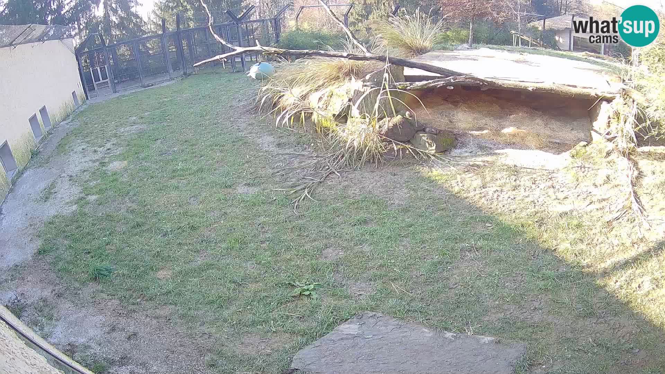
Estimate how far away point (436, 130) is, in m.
6.07
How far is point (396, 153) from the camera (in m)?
5.90
